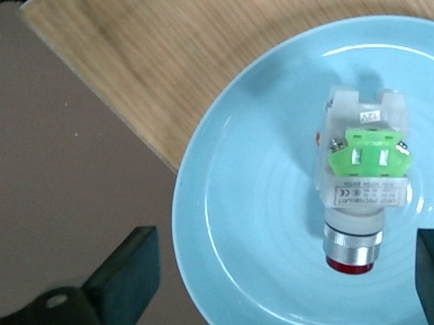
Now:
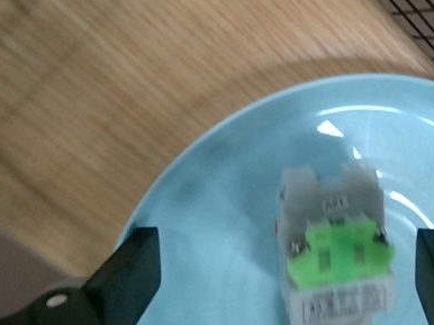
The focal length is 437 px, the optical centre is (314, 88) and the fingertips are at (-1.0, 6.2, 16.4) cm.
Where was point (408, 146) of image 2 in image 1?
[432, 86]
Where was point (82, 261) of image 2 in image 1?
[163, 139]
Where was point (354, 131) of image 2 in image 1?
[389, 66]
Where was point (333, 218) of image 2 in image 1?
[367, 127]
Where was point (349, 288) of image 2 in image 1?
[372, 183]
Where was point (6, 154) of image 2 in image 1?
[119, 43]
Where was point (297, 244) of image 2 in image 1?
[336, 142]
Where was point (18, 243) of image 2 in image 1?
[118, 115]
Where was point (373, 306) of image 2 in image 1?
[389, 200]
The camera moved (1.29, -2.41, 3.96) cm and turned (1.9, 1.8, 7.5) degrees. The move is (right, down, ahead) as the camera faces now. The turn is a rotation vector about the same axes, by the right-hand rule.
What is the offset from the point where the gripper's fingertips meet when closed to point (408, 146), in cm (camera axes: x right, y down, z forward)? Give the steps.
Same point in image 1: (432, 86)
Lens distortion: small
Without the rotation = (432, 86) rotated by (-1.9, -1.8, -7.5) degrees = (417, 86)
Shift in y = 86 - 146 = -60 px
Pixels from centre = 86 - 88 = -2 px
Depth = (focal length * move down - pixels from centre * move ahead) / shift = (437 * (-2.41) - (-2) * 3.96) / (-60) = (-1053.17 - (-7.92)) / (-60) = -1045.25 / (-60) = 17.4 cm
Right of the camera = (x - centre x) * depth / focal length = (408 - 314) * 17.4 / 437 = 3.7 cm
Down from the camera = (y - centre y) * depth / focal length = (146 - 88) * 17.4 / 437 = 2.3 cm
From the fingertips = (right, down, depth) - fingertips = (3.7, 2.3, 17.4) - (-1.0, 6.2, 16.4) = (4.7, -3.9, 1.0) cm
If I closed now, would that point be between the fingertips? no
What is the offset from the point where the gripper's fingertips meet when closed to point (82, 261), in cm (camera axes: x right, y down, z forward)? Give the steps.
Same point in image 1: (163, 139)
Lens distortion: small
Without the rotation = (163, 139) rotated by (-1.9, -1.8, -7.5) degrees = (156, 175)
Shift in y = 175 - 261 = -86 px
Pixels from centre = 175 - 88 = 87 px
Depth = (focal length * move down - pixels from centre * move ahead) / shift = (437 * (-2.41) - 87 * 3.96) / (-86) = (-1053.17 - 344.52) / (-86) = -1397.69 / (-86) = 16.3 cm
Right of the camera ≈ -8.8 cm
Down from the camera ≈ 6.5 cm
From the fingertips = (right, down, depth) - fingertips = (-8.8, 6.5, 16.3) - (-1.0, 6.2, 16.4) = (-7.8, 0.3, -0.1) cm
If I closed now, would that point be between the fingertips? no
